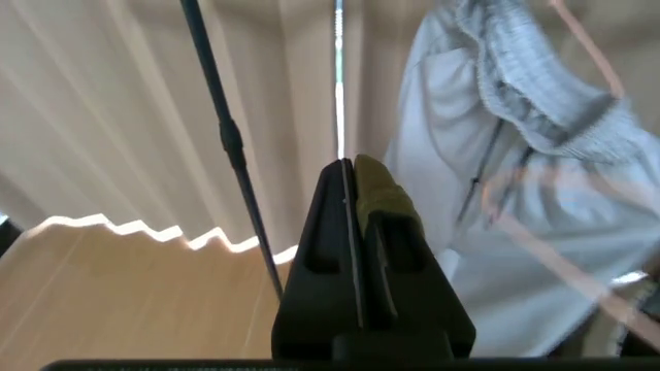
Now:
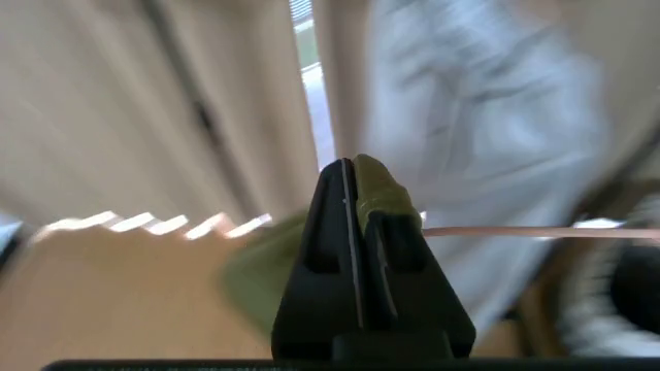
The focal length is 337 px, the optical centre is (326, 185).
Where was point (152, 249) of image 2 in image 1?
[150, 257]
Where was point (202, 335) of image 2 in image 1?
[189, 352]
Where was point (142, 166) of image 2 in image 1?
[149, 171]
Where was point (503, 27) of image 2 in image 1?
[562, 83]
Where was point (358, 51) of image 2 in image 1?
[390, 82]
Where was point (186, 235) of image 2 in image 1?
[187, 245]
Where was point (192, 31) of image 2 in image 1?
[224, 45]
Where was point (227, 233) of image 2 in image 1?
[229, 247]
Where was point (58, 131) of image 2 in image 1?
[68, 128]
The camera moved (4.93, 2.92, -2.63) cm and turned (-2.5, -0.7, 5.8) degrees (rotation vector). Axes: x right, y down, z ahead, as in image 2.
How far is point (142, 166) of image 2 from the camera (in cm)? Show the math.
Match in image 1: (149, 171)
Lens distortion: small
With the camera's turn undone = (149, 171) rotated by (2.5, 0.7, -5.8) degrees = (153, 174)
Parallax in x = 153 - 142 = 11 px
Pixels from centre = 153 - 326 = -173 px
Depth = (focal length · move right - pixels from centre · move ahead) / parallax = (337 · 4.93 - (-173) · (-2.63)) / 11 = (1661.41 - 454.99) / 11 = 1206.42 / 11 = 109.7 cm
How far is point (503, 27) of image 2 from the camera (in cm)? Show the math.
Match in image 1: (562, 83)
Lens distortion: small
With the camera's turn undone = (562, 83) rotated by (2.5, 0.7, -5.8) degrees = (559, 41)
Parallax in x = 559 - 503 = 56 px
Pixels from centre = 559 - 326 = 233 px
Depth = (focal length · move right - pixels from centre · move ahead) / parallax = (337 · 4.93 - 233 · (-2.63)) / 56 = (1661.41 - (-612.79)) / 56 = 2274.2 / 56 = 40.6 cm
